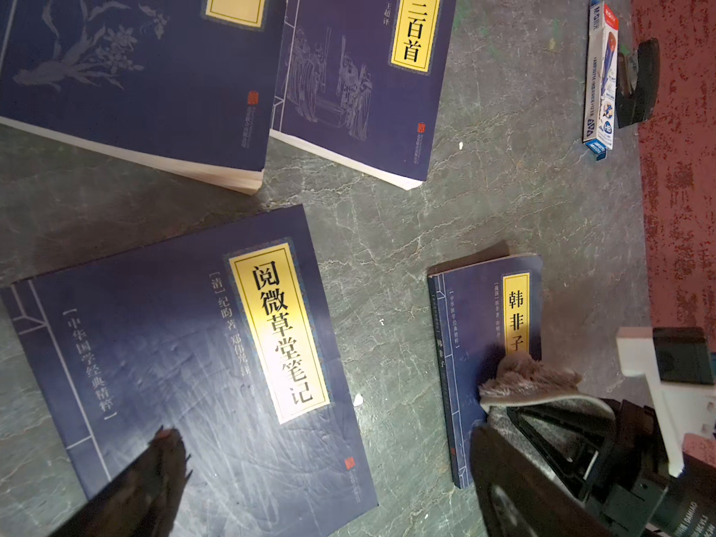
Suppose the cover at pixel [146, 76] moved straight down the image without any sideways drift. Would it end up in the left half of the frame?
yes
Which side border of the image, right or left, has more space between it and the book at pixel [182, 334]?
right
